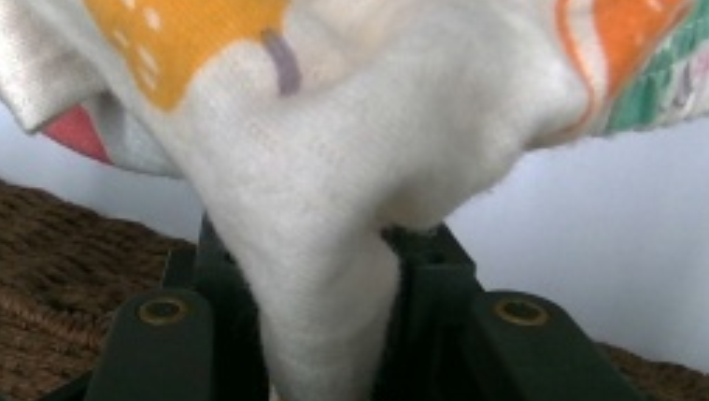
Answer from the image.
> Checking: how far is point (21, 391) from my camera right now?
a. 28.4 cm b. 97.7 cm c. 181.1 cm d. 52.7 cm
a
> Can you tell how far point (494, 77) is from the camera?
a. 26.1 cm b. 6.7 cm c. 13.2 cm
b
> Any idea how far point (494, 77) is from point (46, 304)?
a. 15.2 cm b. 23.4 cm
a
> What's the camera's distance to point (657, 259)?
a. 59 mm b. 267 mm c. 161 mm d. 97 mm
b
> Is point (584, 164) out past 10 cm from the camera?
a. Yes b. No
a
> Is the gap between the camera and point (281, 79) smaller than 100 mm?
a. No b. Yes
b
